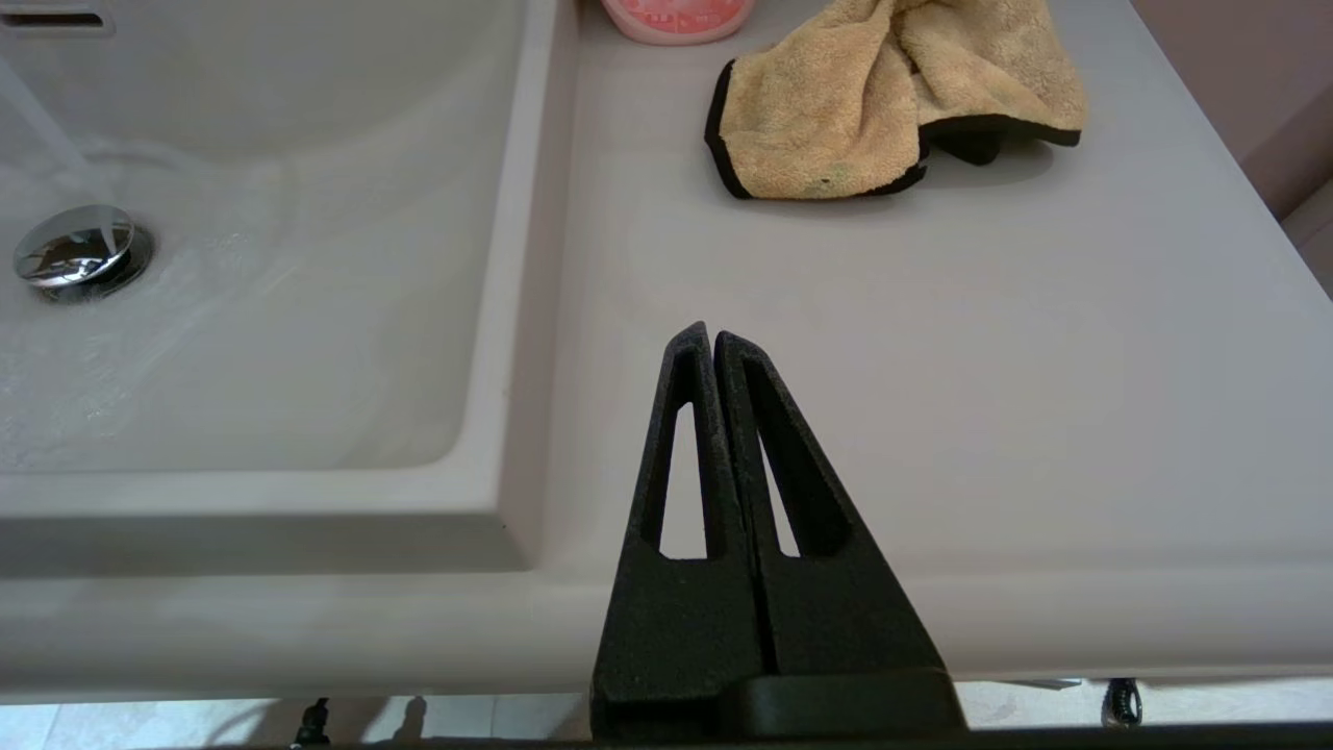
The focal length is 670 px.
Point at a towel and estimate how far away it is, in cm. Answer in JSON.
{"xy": [886, 104], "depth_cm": 31.9}
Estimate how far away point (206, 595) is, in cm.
22.8
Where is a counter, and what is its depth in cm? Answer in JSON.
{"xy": [936, 364], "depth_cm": 28.0}
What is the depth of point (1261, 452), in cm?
25.4
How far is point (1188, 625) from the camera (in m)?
0.225
